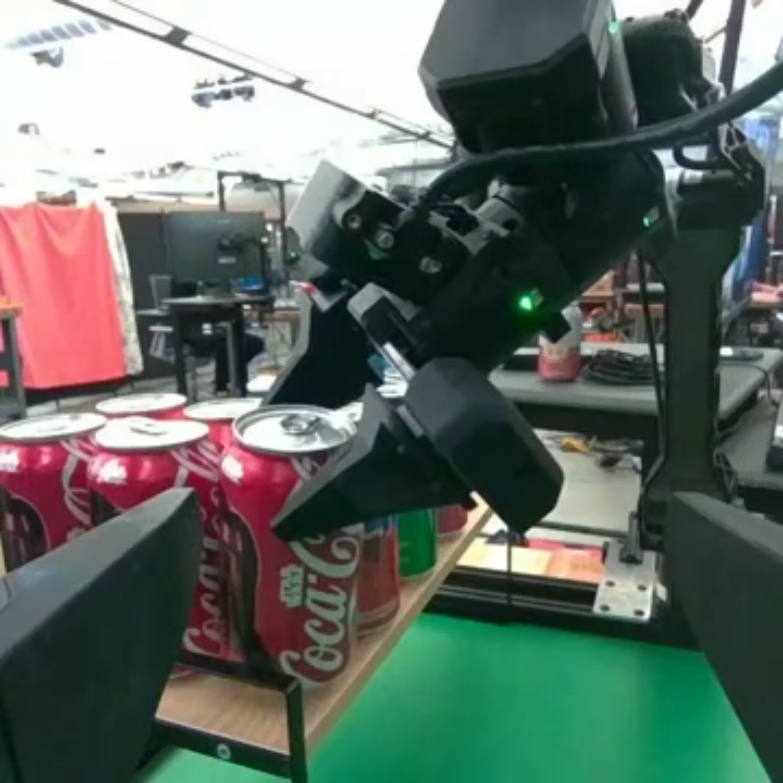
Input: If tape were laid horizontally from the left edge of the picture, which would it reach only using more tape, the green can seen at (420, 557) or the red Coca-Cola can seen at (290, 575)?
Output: The green can.
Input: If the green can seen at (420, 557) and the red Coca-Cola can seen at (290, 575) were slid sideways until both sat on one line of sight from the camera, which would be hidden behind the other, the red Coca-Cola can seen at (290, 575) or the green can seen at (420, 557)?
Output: The green can.
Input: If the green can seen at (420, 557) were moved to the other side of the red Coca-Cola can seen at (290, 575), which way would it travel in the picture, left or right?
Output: Left.
